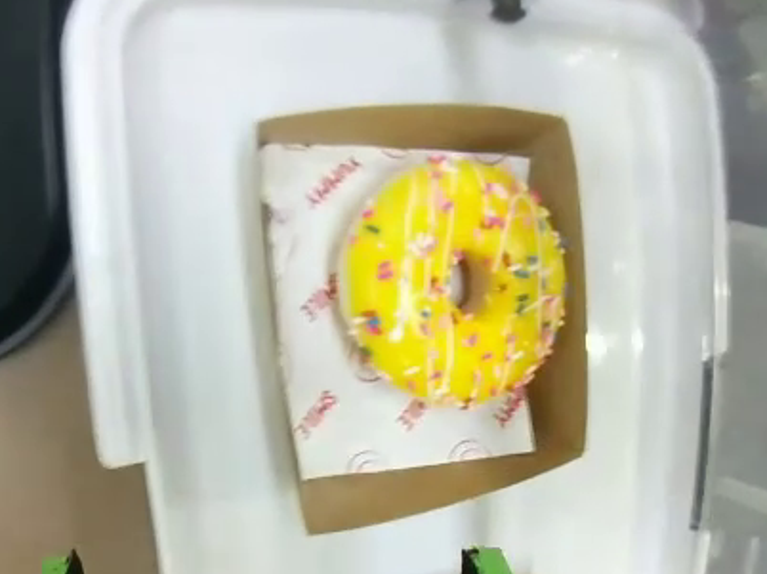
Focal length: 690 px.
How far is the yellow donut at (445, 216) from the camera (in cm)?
24.8
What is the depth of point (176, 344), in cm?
23.8
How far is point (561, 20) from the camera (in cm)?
27.0
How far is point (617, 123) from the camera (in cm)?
30.1
